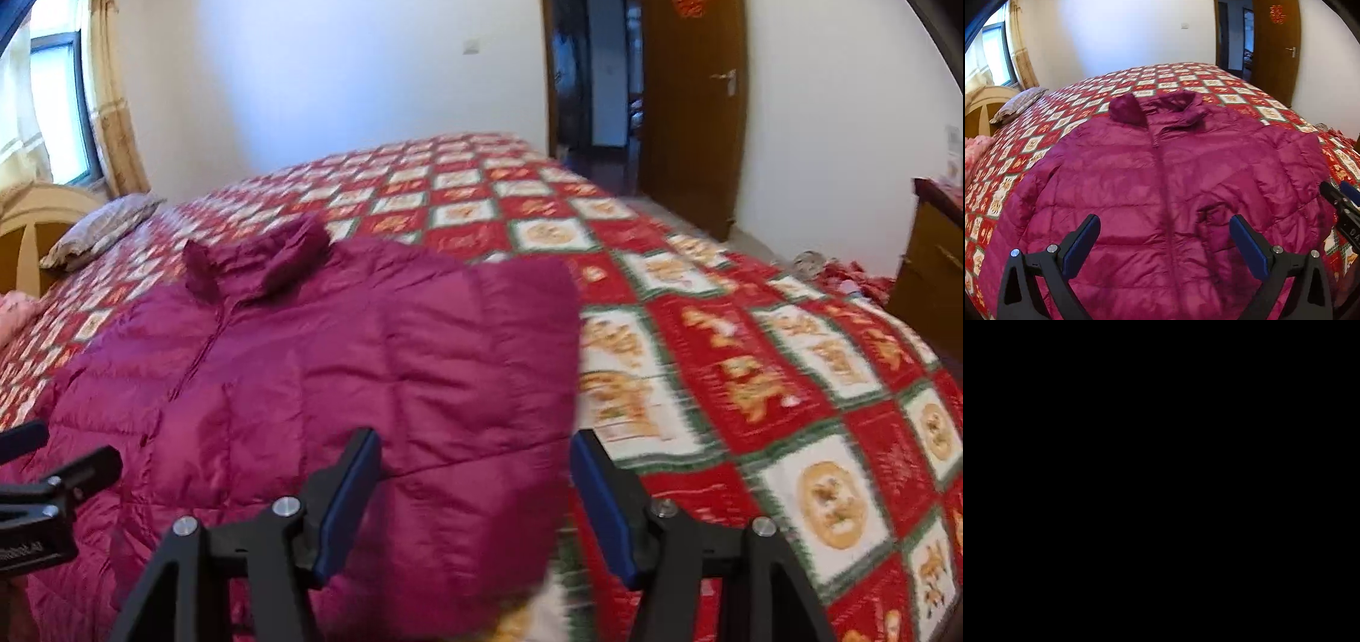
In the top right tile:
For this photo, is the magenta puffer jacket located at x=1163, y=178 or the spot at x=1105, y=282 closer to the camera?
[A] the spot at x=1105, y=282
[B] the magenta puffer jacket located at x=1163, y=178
A
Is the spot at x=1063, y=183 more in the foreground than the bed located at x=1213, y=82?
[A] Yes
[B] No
A
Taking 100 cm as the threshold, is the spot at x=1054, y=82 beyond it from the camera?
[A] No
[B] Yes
B
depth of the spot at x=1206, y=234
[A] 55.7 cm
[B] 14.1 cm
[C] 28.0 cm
B
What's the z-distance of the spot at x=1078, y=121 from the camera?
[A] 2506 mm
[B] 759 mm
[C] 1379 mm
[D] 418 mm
D
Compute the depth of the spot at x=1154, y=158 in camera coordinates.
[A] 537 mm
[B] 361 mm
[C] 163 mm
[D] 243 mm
D
